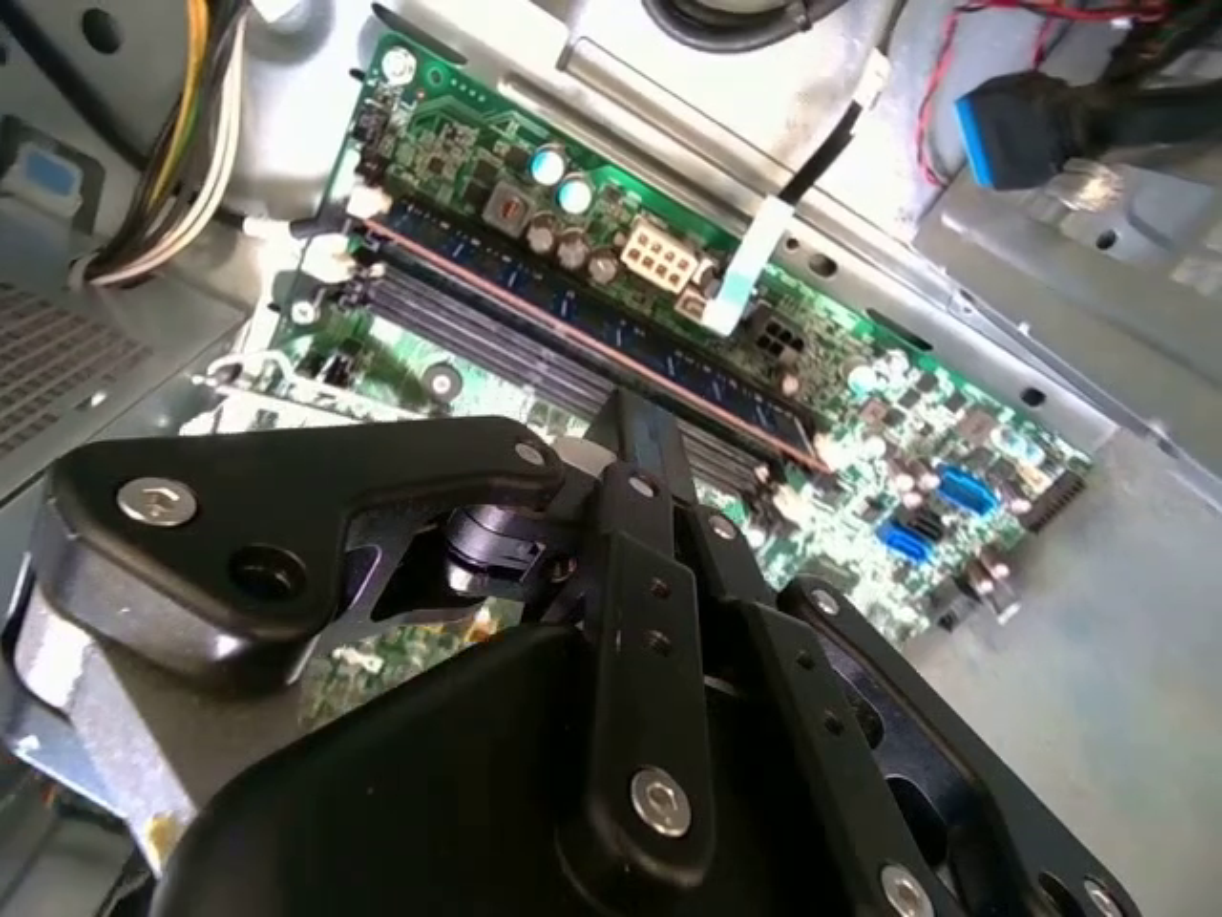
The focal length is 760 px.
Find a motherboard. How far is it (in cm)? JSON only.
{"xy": [524, 277], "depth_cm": 19.4}
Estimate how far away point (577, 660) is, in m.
0.083
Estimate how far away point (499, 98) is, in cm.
19.0
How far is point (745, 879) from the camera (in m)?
0.066
